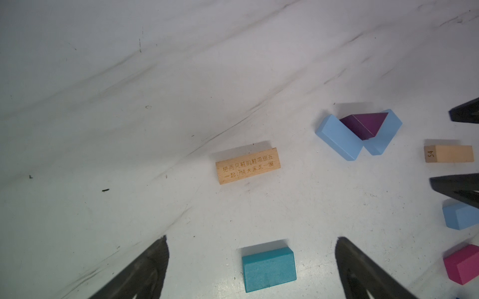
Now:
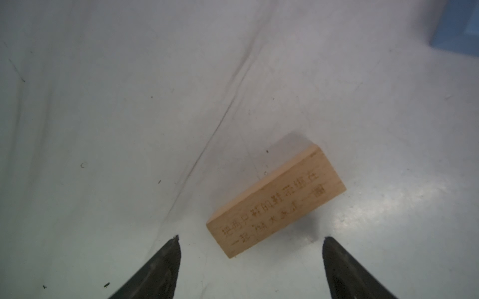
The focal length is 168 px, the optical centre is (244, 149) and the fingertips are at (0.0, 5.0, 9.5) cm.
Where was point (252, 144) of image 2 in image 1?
[248, 138]
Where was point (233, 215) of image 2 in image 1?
[231, 162]
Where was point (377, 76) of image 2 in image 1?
[299, 135]
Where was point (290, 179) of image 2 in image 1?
[261, 155]
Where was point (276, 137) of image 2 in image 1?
[259, 139]
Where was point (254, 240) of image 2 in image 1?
[237, 177]
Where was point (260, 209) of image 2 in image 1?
[245, 163]
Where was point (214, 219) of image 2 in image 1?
[221, 161]
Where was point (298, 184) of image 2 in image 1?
[264, 158]
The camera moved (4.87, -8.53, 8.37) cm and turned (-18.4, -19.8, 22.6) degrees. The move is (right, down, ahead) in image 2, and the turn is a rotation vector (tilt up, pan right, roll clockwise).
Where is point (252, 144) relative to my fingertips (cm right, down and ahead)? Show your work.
Same point in image 1: (248, 138)
Lens distortion: small
With the camera's turn undone = (248, 138) rotated by (18.4, 19.8, -22.6) degrees = (294, 65)
Shift in y = 65 − 144 = -79 px
Pixels from centre = 65 − 149 = -84 px
Depth = (focal length × move down − pixels from centre × move ahead) / shift = (168 × (-8.53) − (-84) × 8.37) / (-79) = (-1433.04 − (-703.08)) / (-79) = -729.96 / (-79) = 9.2 cm
Right of the camera = (x − centre x) × depth / focal length = (252 − 244) × 9.2 / 168 = 0.4 cm
Down from the camera = (y − centre y) × depth / focal length = (144 − 149) × 9.2 / 168 = -0.3 cm
From the fingertips = (right, down, depth) − fingertips = (0.4, -0.3, 9.2) − (0.0, 5.0, 9.5) = (0.4, -5.3, -0.3) cm
Between the fingers? no
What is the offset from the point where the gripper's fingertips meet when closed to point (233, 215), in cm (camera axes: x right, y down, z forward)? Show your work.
Same point in image 1: (231, 162)
Lens distortion: small
With the camera's turn undone = (231, 162) rotated by (18.4, 19.8, -22.6) degrees = (285, 100)
Shift in y = 100 − 215 = -115 px
Pixels from centre = 100 − 149 = -49 px
Depth = (focal length × move down − pixels from centre × move ahead) / shift = (168 × (-8.53) − (-49) × 8.37) / (-115) = (-1433.04 − (-410.13)) / (-115) = -1022.91 / (-115) = 8.9 cm
Right of the camera ≈ -0.5 cm
Down from the camera ≈ 3.3 cm
From the fingertips = (right, down, depth) − fingertips = (-0.5, 3.3, 8.9) − (0.0, 5.0, 9.5) = (-0.5, -1.7, -0.6) cm
Between the fingers? no
